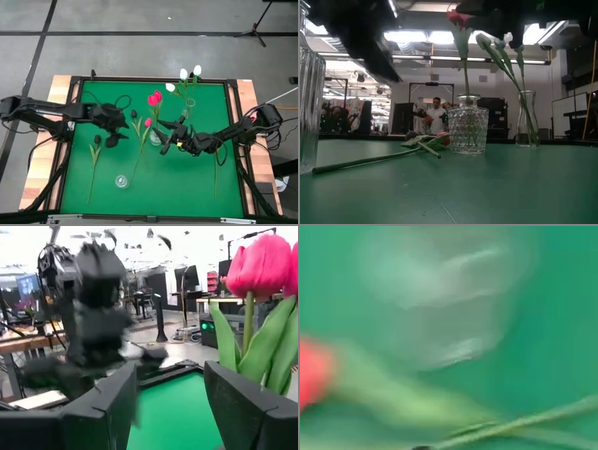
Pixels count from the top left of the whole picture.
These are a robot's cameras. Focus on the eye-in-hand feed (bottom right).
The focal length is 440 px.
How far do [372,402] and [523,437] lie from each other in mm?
90

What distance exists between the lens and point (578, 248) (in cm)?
34.1

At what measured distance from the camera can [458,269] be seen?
210 mm

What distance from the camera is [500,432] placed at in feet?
0.816

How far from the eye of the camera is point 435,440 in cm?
24.6

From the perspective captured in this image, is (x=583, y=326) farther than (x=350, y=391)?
Yes

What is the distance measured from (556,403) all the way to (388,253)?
0.527 ft

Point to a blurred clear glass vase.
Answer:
(449, 259)

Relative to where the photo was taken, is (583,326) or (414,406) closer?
(414,406)

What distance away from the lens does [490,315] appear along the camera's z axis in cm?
30.1

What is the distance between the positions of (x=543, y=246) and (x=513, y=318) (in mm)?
73

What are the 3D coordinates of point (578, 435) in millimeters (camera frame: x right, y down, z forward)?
(79, 59, 256)

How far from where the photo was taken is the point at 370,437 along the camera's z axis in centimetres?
25.1

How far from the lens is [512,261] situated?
329mm

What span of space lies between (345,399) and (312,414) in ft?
0.065

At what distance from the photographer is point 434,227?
0.205 m

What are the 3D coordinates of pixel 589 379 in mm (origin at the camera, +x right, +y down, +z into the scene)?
(92, 27, 278)
